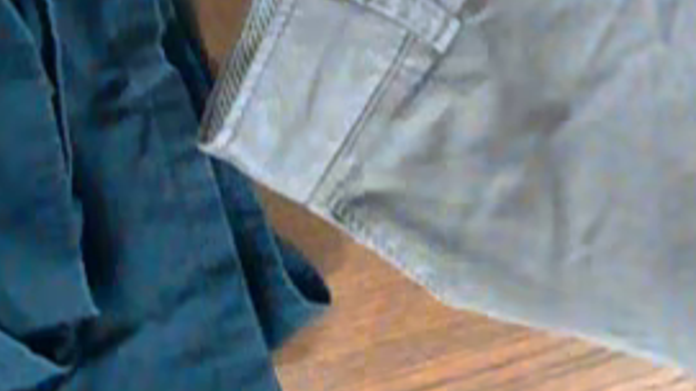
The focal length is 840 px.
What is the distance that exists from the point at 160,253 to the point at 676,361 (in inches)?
6.26

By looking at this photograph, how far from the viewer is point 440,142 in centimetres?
24.2

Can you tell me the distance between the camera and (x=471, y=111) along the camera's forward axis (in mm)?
240

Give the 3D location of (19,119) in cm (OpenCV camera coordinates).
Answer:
(-8.8, -2.0, 22.3)

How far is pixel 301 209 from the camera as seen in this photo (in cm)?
27.1

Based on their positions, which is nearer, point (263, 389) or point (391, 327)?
point (263, 389)

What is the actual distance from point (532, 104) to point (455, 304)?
0.065 m

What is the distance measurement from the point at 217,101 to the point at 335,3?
0.044m

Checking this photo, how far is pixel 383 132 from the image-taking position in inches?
9.46

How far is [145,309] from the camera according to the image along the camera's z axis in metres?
0.252

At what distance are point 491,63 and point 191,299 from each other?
0.112m

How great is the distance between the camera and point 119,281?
0.249m

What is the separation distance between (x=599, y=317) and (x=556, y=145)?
0.053 metres

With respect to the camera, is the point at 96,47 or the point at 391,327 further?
the point at 391,327

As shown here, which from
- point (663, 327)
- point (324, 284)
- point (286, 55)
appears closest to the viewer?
point (286, 55)

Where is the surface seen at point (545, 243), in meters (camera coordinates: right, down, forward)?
(0.058, 0.014, 0.247)

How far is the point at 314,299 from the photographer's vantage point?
0.886ft

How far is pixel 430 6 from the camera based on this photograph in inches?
9.19

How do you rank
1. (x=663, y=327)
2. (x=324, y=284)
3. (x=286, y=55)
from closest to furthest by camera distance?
(x=286, y=55)
(x=663, y=327)
(x=324, y=284)

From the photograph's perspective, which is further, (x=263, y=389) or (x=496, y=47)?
(x=263, y=389)

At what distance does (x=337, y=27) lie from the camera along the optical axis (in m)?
0.232

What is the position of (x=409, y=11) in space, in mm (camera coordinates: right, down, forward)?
(18, -52, 233)

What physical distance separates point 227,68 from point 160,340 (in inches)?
3.25
